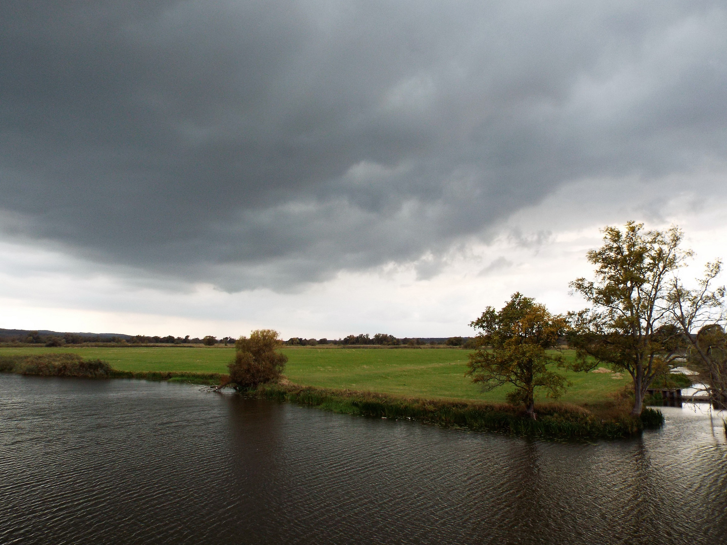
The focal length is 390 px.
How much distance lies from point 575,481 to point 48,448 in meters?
36.9

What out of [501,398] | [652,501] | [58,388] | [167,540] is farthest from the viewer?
[58,388]

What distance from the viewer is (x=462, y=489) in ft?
74.4

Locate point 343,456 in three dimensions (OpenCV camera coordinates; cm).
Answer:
(-147, 1357, 2897)

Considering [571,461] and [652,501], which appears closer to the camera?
[652,501]

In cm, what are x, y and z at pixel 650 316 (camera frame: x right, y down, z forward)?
(2749, 418, 3772)

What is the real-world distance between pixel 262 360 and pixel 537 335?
138ft

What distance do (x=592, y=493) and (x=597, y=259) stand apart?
2535 centimetres

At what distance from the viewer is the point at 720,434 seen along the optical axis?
122 ft

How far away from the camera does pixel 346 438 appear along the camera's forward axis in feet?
113

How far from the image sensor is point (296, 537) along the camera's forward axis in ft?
55.9

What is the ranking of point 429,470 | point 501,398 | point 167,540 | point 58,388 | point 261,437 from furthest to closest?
point 58,388 > point 501,398 > point 261,437 > point 429,470 > point 167,540

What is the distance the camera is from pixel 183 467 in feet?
85.3

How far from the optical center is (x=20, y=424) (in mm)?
37344

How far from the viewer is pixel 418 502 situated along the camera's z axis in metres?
21.0

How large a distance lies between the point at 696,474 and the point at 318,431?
1117 inches

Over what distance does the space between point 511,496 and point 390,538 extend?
27.8 ft

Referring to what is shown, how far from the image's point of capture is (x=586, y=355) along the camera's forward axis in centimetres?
4016

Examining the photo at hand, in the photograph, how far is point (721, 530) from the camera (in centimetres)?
1855

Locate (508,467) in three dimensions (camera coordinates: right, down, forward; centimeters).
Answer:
(977, 1318, 2661)

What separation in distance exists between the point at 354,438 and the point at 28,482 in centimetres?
2206

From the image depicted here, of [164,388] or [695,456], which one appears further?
[164,388]
